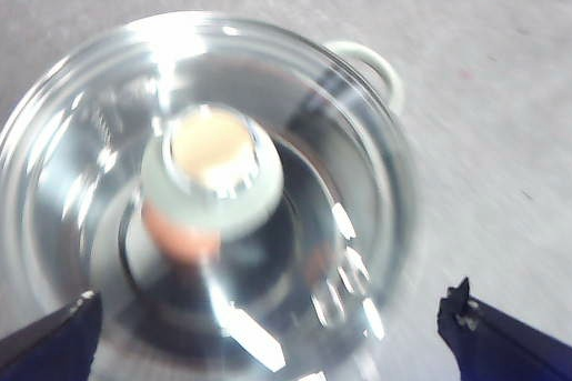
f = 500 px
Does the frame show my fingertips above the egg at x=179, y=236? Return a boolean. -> False.
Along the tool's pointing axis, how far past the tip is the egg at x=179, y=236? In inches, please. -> 5.2 inches.
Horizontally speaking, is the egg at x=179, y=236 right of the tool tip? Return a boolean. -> False
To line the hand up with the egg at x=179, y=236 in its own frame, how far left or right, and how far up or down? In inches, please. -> Left: 2.0 inches / down: 1.5 inches.
